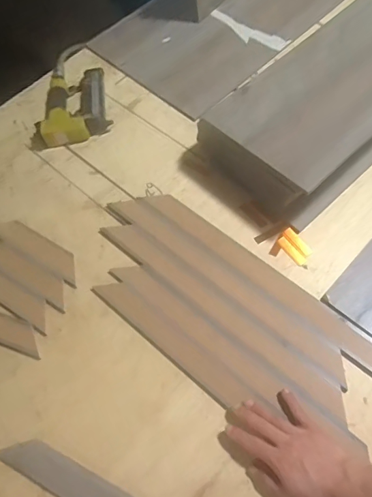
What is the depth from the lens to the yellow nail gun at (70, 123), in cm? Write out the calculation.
Opposite edges: (86, 70), (86, 141)
Actual size parallel to the image plane ≈ 15.3 cm
Size in pixels = 141 - 70 = 71 px
Focal length ≈ 400 px
Depth = focal length × actual size / size in pixels = 400 × 15.3 / 71 = 86.2 cm
